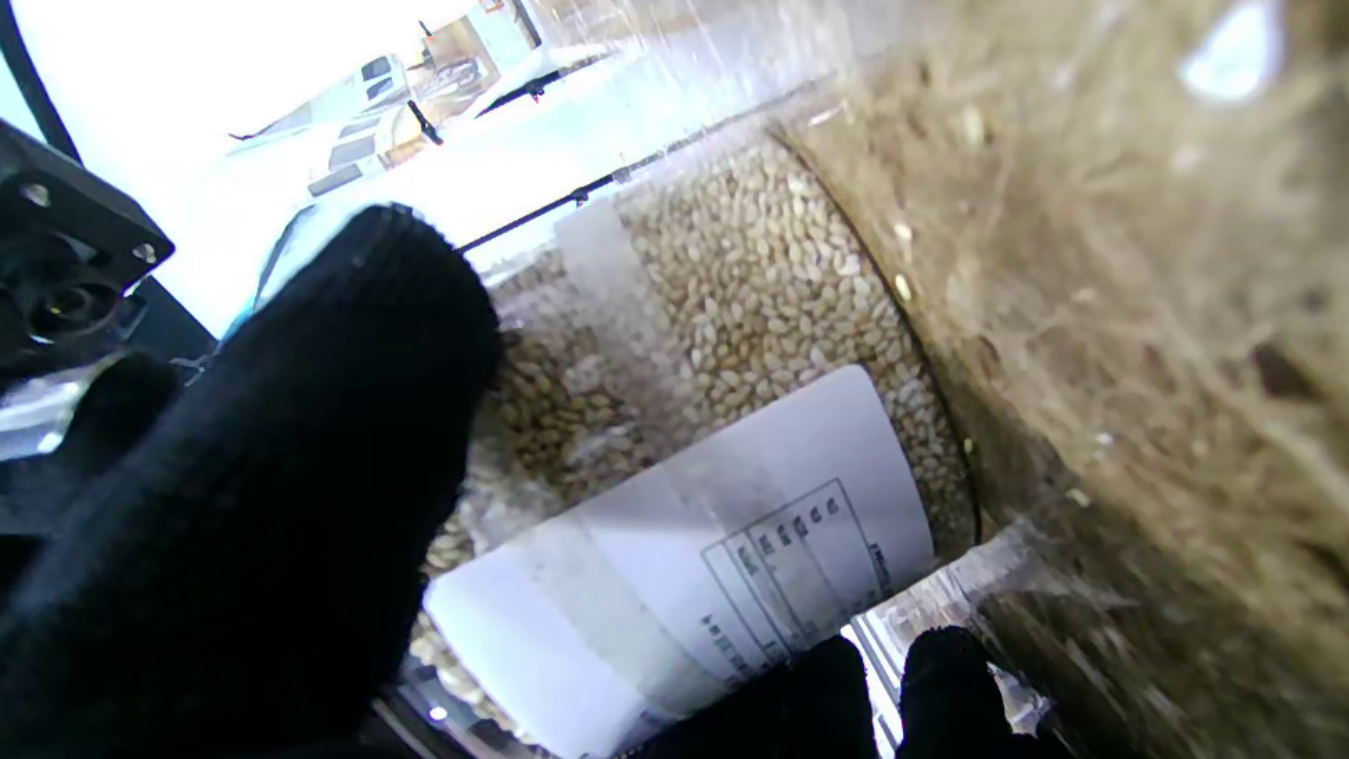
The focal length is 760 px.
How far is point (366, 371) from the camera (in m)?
0.07
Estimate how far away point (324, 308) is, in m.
0.07
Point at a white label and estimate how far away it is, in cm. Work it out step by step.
Pixel: (689, 581)
Edge pixels: (484, 689), (908, 467)
Size in pixels = sqrt((908 - 484)^2 + (689 - 467)^2) = 479 px
Actual size ≈ 6.0 cm
Depth = focal length * actual size / size in pixels = 760 * 6.0 / 479 = 9.5 cm
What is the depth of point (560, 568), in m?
0.09
